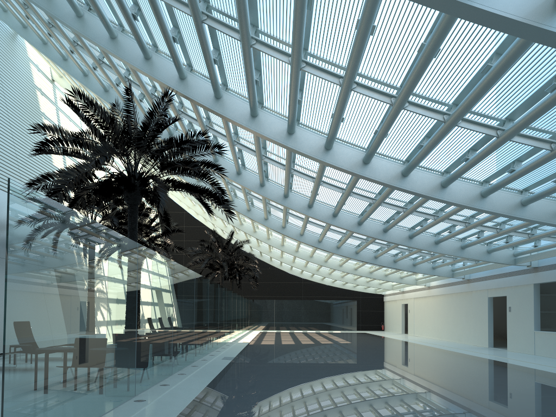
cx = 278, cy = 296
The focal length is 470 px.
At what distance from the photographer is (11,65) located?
19.4 meters

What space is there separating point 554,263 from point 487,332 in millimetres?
5788

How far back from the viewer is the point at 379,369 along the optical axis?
504 inches

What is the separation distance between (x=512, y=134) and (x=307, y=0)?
13.1 feet

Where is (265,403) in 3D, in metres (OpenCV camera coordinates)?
(-0.21, 1.77, 7.81)

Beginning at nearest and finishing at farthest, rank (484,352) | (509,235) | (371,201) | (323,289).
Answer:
(371,201) → (509,235) → (484,352) → (323,289)

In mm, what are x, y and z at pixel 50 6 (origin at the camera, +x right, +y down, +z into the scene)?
(-5403, -6903, 11255)

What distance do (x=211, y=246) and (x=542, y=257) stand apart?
61.8 feet

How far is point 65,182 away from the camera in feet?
35.6

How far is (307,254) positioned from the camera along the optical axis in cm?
2936

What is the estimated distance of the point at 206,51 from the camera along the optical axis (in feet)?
30.1

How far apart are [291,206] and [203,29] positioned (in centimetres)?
902

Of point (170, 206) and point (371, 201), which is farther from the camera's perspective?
point (170, 206)

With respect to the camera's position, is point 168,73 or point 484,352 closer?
point 168,73

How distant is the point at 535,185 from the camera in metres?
10.7

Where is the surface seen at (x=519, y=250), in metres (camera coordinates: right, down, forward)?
(8.75, -1.67, 17.15)

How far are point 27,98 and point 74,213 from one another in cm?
1835

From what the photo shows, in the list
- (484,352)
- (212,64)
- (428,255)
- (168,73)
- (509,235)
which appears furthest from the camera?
(428,255)

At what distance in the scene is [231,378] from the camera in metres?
10.8

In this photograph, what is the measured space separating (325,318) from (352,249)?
17.8 metres

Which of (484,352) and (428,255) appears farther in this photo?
(428,255)

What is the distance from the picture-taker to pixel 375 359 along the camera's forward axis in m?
15.8

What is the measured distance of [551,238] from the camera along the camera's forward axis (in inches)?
561
